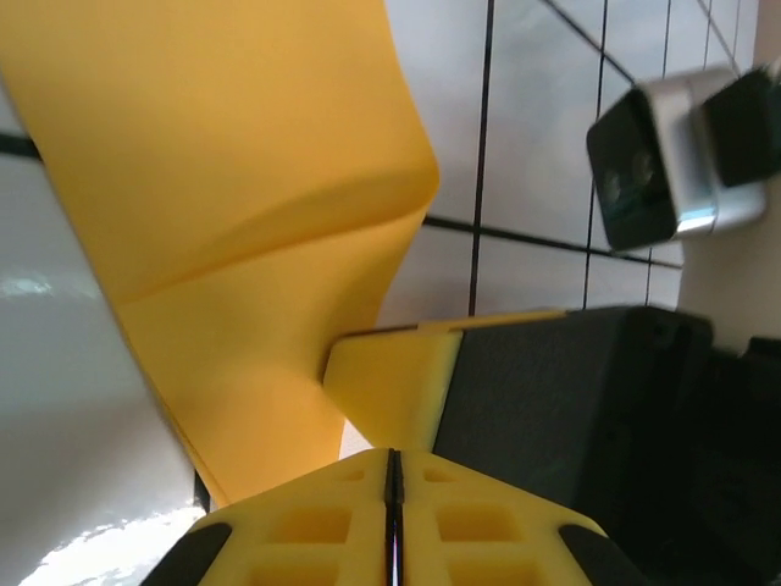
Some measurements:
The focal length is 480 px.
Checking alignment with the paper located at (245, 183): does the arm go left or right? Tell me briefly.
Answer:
Should be left.
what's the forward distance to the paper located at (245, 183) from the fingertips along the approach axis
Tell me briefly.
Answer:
Roughly 0.042 m.
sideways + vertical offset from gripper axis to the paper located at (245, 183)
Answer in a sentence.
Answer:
The gripper should go 0.034 m left and 0.046 m up.
